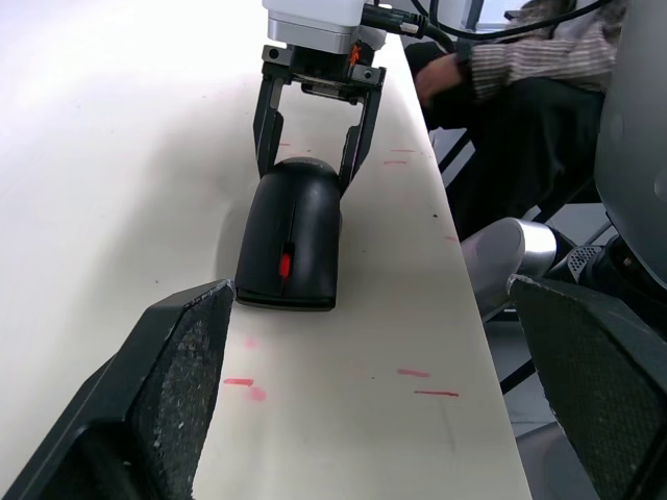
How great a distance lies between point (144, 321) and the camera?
0.07m

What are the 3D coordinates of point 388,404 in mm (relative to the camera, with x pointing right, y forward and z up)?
(27, 197, -75)

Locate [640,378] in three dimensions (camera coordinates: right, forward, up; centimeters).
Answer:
(4.7, 6.1, -2.0)

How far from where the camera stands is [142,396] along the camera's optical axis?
0.06m

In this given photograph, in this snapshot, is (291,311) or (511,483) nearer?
(511,483)

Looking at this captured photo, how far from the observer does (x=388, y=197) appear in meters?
0.31

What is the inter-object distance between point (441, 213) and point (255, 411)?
19.5cm

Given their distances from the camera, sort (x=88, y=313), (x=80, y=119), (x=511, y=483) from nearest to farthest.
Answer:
1. (x=511, y=483)
2. (x=88, y=313)
3. (x=80, y=119)

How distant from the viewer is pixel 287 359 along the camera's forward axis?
0.684 ft

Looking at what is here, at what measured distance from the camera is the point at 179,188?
0.30m

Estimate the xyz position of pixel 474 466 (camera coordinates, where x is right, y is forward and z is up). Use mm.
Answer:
(63, 180, -97)

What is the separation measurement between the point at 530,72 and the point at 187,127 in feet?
2.53

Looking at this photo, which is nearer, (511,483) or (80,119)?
(511,483)

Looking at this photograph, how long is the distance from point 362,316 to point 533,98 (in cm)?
79.7

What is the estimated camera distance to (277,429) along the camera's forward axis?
0.18 m

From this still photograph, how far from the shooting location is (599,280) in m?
0.34

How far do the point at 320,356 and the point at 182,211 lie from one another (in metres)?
0.14

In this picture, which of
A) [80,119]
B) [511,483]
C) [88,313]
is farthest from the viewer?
[80,119]

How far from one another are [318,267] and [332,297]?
0.02 m

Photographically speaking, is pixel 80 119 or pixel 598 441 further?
pixel 80 119

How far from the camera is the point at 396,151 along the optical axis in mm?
362

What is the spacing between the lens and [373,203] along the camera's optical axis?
12.09 inches

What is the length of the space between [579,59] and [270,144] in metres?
0.83
